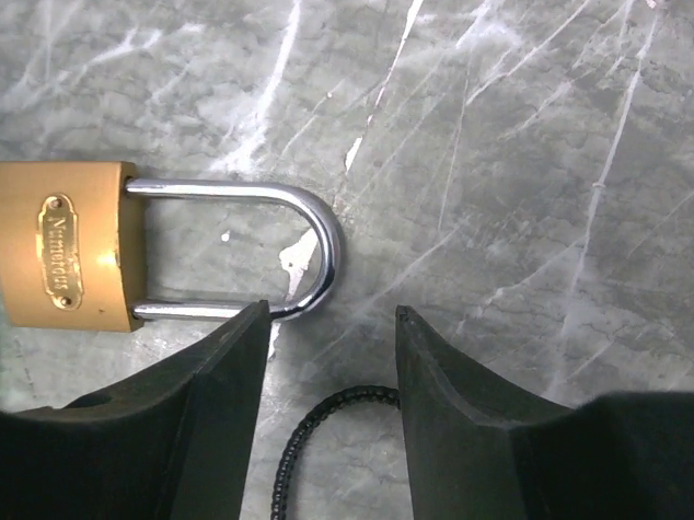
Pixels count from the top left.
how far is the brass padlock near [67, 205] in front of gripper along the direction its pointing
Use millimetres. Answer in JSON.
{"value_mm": 28}

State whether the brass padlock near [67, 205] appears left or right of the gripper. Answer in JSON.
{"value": "left"}

